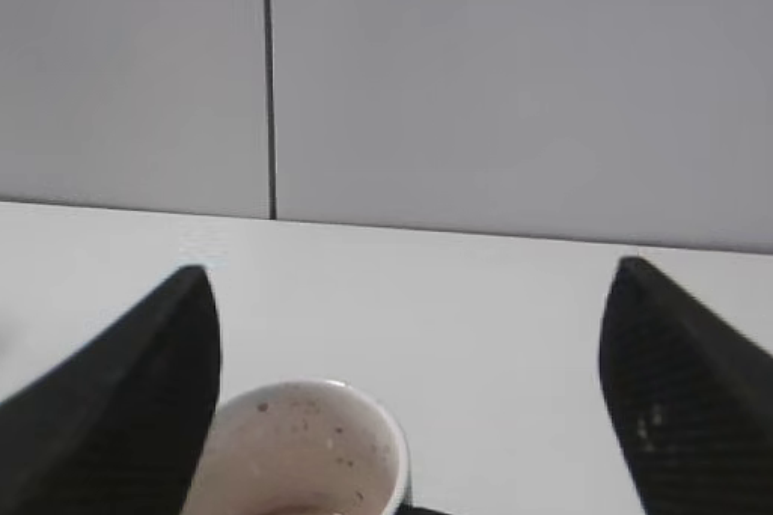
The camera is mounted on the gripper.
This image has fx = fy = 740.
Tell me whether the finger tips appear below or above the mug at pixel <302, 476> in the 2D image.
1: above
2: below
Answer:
1
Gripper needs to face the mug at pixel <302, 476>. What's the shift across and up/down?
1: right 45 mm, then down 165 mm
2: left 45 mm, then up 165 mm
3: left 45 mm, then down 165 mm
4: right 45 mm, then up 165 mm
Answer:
3
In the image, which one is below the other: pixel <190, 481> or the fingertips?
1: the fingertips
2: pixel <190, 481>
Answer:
2
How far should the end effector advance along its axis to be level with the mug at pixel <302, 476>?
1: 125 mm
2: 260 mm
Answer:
1
